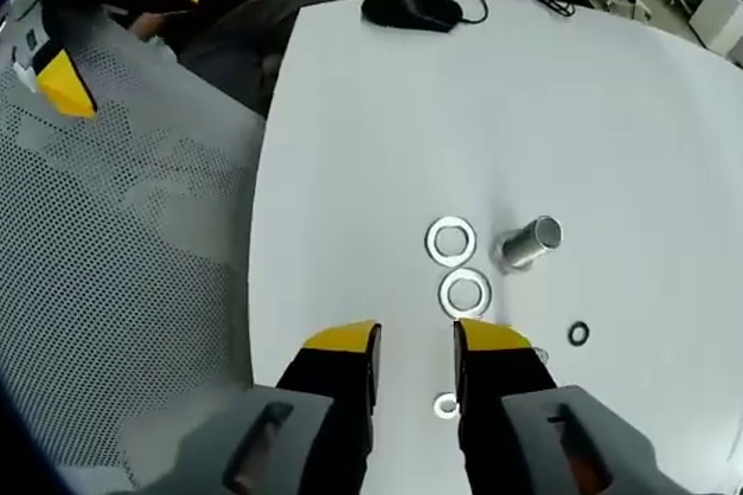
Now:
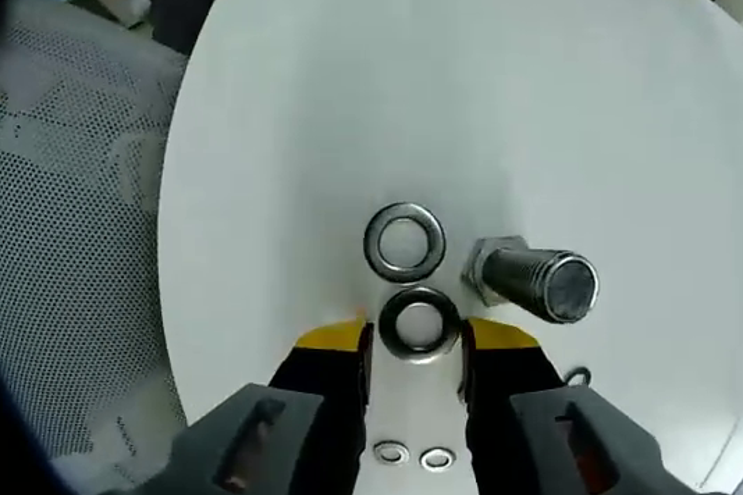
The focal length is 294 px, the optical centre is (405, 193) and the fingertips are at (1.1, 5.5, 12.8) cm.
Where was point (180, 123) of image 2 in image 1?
[269, 170]
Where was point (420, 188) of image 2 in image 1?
[455, 204]
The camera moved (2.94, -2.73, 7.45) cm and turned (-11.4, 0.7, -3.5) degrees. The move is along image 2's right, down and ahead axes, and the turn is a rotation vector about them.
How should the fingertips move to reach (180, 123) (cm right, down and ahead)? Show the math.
Same point in image 1: (269, 170)
Lens distortion: too large to triangulate
Estimated depth ≈ 14.3 cm
Right of the camera ≈ -14.4 cm
Down from the camera ≈ -4.5 cm
From the fingertips = (right, down, depth) − fingertips = (-14.4, -4.5, 14.3) − (1.1, 5.5, 12.8) = (-15.5, -10.0, 1.5) cm
Between the fingers? no
